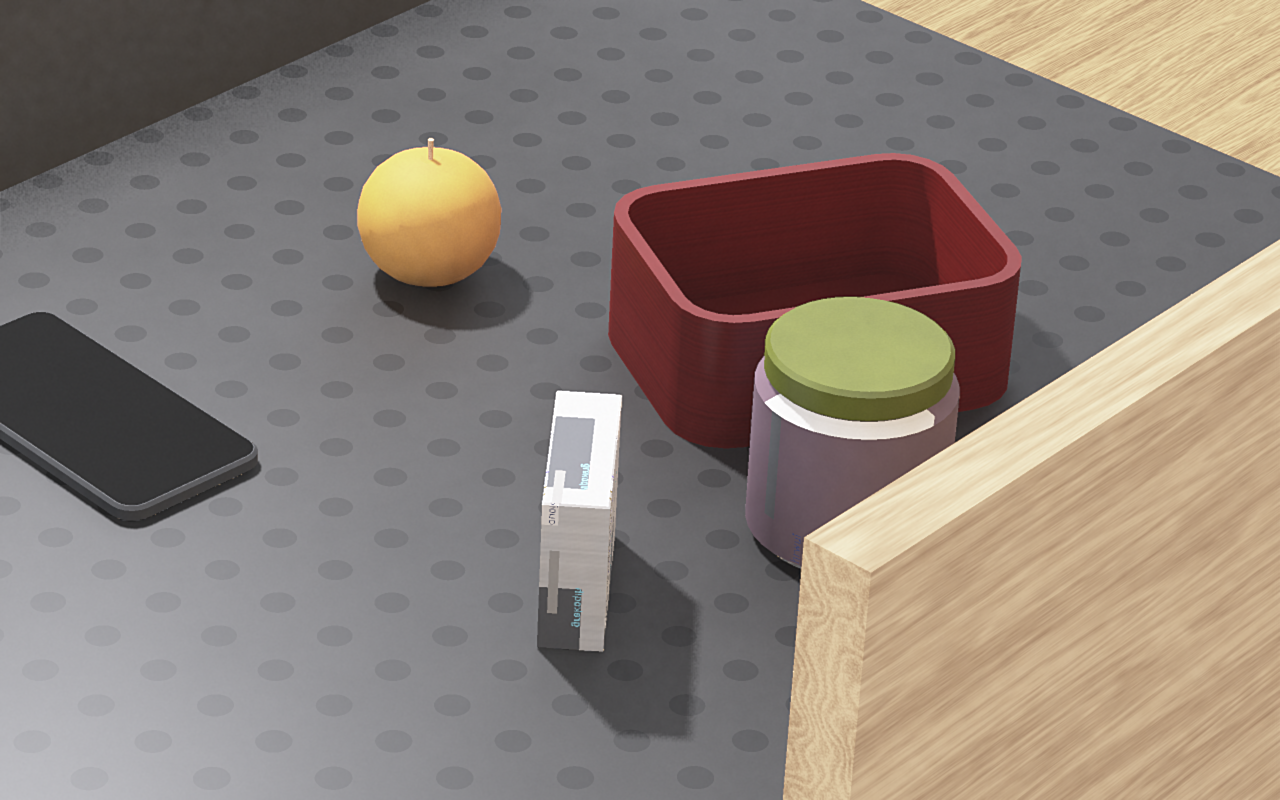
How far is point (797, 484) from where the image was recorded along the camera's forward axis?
1.654 meters

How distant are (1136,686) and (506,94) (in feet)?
3.416

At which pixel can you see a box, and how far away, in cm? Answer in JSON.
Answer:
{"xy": [578, 521], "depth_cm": 159.0}

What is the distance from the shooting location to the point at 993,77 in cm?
207.4

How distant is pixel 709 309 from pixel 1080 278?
0.186 meters

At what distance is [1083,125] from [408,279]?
0.395 m

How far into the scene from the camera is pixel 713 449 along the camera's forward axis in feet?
5.769

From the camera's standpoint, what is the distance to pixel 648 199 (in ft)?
5.970

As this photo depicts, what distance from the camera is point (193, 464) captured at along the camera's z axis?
171.5 cm

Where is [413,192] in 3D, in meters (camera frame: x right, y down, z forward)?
(-0.105, -0.096, 1.829)

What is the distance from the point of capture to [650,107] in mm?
2029

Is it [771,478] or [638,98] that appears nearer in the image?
[771,478]

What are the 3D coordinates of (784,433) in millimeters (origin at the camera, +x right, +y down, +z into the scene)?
(60, 14, 1647)

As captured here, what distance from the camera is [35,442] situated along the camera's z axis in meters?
1.724

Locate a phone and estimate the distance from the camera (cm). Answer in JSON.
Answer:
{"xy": [108, 422], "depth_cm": 174.0}

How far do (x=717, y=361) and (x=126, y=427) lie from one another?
10.33 inches

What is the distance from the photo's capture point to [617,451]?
5.403ft

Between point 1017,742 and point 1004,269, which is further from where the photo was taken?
point 1004,269

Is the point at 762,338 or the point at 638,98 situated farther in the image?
the point at 638,98
